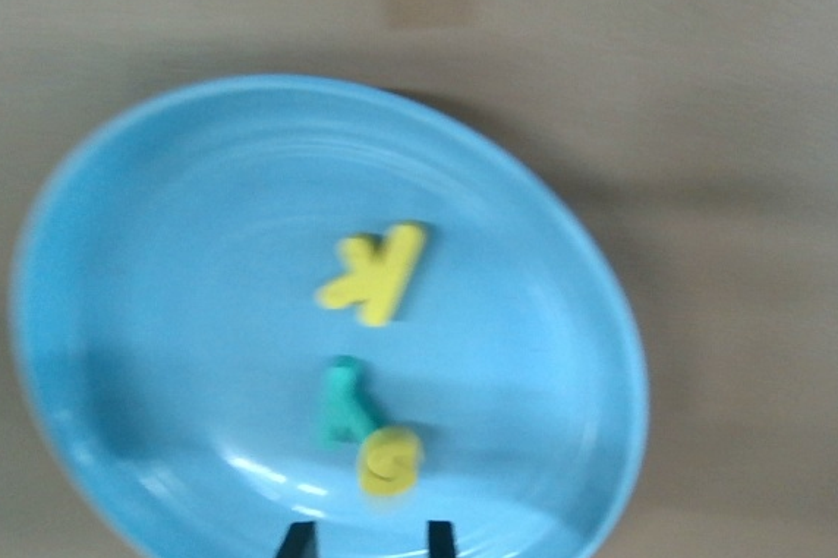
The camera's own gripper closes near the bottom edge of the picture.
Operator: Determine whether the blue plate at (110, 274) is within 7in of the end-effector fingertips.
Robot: Yes.
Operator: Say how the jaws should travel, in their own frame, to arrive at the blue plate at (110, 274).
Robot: 3.3in left; 3.2in up; 0.8in forward.
